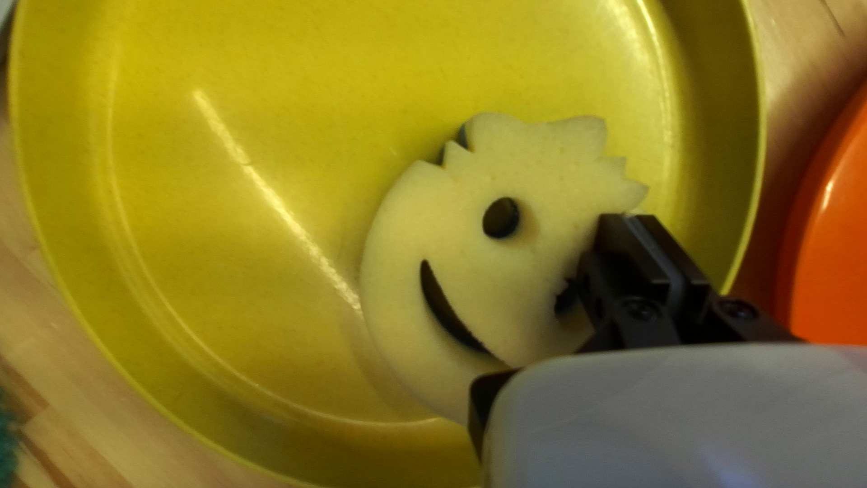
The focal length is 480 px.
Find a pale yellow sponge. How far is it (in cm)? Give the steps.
Location: (542, 254)
Endpoints: (391, 366), (606, 138)
Span in the image = sqrt((606 - 391)^2 + (366 - 138)^2) = 313 px
Physical span: about 10.1 cm
Depth = focal length * physical span / span in the image = 480 * 10.1 / 313 = 15.5 cm
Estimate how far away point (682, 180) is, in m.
0.186
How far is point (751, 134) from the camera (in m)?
0.167
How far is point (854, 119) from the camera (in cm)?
17.3
